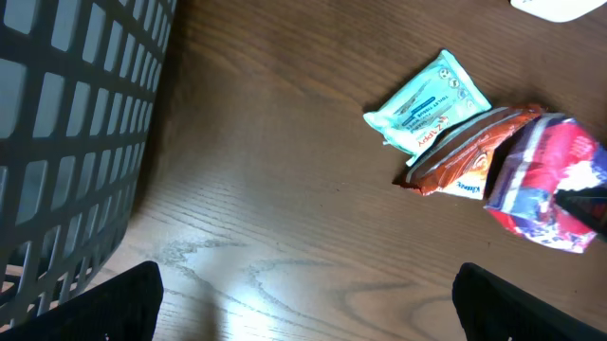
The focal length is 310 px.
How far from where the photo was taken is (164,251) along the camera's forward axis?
13.42 inches

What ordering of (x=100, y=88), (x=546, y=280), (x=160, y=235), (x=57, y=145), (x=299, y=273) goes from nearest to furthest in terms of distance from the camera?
(x=57, y=145)
(x=100, y=88)
(x=160, y=235)
(x=299, y=273)
(x=546, y=280)

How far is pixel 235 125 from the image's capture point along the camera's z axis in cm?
33.7

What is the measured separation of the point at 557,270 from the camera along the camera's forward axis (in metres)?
0.429

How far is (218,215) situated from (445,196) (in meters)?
0.278

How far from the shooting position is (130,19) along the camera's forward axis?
18.8cm

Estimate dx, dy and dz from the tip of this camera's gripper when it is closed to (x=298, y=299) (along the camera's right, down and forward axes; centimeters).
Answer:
(-0.8, 12.2, 27.8)

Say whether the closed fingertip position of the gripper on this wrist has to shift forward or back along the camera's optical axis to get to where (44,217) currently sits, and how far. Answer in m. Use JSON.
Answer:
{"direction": "forward", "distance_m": 0.051}

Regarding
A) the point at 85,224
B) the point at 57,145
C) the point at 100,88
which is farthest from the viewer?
the point at 85,224

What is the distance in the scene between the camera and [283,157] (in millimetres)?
349

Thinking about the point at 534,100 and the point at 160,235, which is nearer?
the point at 160,235

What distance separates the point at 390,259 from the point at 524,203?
162 millimetres

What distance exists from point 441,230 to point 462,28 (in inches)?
9.77

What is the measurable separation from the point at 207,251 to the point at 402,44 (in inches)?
12.85

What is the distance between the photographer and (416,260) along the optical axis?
0.392 metres

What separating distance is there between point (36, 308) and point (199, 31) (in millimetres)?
272

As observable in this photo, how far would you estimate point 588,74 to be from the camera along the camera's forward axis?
0.400 meters

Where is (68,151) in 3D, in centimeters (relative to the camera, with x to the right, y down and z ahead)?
(-12.0, -1.0, 15.4)

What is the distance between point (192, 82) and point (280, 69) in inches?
3.73

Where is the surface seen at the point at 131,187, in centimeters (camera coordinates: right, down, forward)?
(-16.6, 1.5, 29.2)

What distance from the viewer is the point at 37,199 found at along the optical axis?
0.448ft

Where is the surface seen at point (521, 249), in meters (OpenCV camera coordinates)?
(0.293, 0.107, 0.415)

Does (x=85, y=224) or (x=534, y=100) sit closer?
(x=85, y=224)

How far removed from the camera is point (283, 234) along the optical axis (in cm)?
36.0

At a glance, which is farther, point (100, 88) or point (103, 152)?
point (103, 152)

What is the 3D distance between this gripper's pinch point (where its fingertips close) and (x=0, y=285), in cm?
12.7

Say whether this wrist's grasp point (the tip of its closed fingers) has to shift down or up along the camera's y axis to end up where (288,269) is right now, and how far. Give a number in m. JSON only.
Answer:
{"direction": "down", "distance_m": 0.083}
